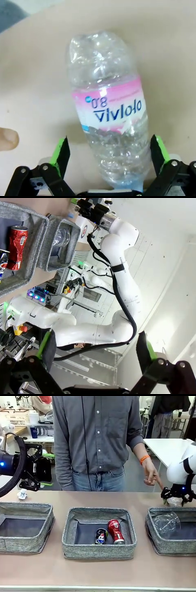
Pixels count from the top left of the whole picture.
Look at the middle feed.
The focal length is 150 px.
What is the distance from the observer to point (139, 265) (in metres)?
3.546

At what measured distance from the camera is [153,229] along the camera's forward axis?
127.60 inches

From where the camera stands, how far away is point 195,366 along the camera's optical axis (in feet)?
5.360

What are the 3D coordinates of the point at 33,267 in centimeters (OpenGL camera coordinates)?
(-20.7, 9.2, -44.2)

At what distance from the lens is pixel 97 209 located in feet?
1.876

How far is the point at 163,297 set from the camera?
370.1cm

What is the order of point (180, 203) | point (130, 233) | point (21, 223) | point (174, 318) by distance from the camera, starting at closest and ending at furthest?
point (21, 223) → point (130, 233) → point (180, 203) → point (174, 318)

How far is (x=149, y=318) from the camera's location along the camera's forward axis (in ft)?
12.864

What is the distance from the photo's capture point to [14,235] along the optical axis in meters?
0.324

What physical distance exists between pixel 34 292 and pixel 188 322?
9.176 ft

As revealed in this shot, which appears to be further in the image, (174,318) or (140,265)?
(140,265)

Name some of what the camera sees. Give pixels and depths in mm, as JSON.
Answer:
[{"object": "red can", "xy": [16, 247], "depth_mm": 345}]

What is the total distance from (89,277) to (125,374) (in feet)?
9.379

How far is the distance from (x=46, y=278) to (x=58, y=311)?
122.1 cm

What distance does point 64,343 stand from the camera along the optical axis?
0.711 m

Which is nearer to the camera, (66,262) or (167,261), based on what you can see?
(66,262)

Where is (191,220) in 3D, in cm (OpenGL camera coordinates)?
(202.6, 161.5, -243.0)

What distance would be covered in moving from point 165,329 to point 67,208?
2989 mm
